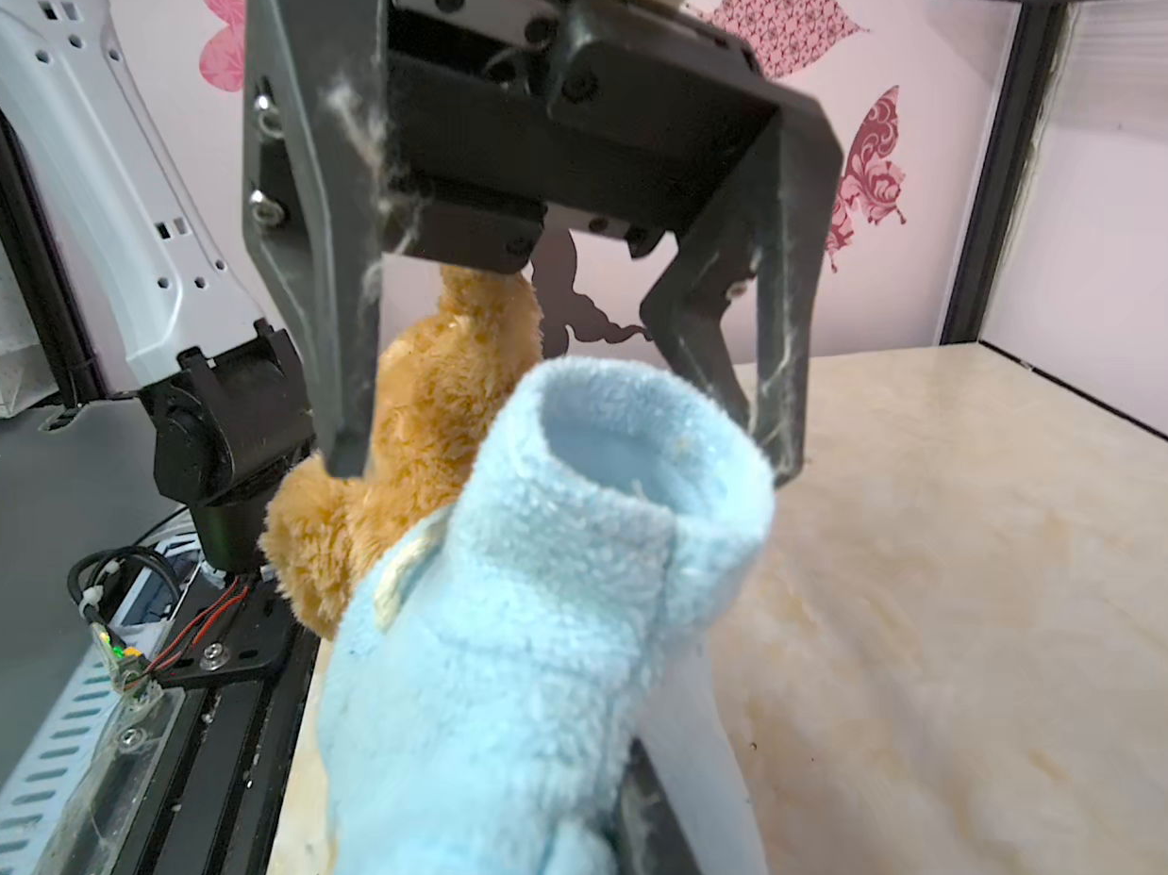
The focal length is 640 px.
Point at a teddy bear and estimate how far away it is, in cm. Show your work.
Pixel: (455, 362)
Opposite edges: (288, 597), (526, 280)
Span in pixels = sqrt((526 - 288)**2 + (597 - 280)**2) = 396 px
Actual span ~ 10.3 cm
Depth = focal length * actual span / span in pixels = 640 * 10.3 / 396 = 16.6 cm
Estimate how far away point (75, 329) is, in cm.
64.3
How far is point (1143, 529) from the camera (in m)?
0.457
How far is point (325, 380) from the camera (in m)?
0.104
